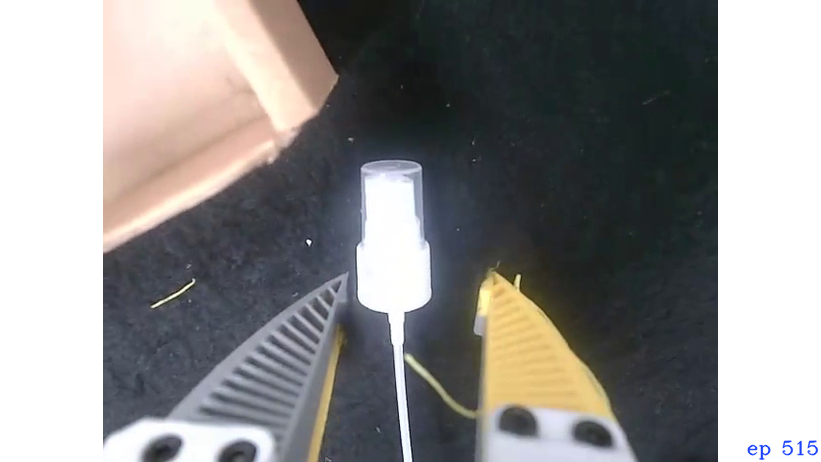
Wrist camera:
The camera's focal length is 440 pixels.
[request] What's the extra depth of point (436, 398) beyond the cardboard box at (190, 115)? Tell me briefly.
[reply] Point (436, 398) sits deeper in the scene than the cardboard box at (190, 115), by 4.7cm.
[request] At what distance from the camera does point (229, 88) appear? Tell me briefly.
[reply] The estimated depth of point (229, 88) from the camera is 12.3cm.
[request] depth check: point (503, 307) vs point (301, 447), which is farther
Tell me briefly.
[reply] Seen from the camera, of point (503, 307) and point (301, 447) the further one is point (503, 307).
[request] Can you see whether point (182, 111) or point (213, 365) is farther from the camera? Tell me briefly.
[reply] Comparing how far point (182, 111) and point (213, 365) are from the camera, the farther is point (213, 365).
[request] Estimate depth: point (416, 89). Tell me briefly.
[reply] The camera is separated from point (416, 89) by 12.6cm.
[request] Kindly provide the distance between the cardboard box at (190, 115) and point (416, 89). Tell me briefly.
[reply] The cardboard box at (190, 115) and point (416, 89) sit about 6.5cm from each other.
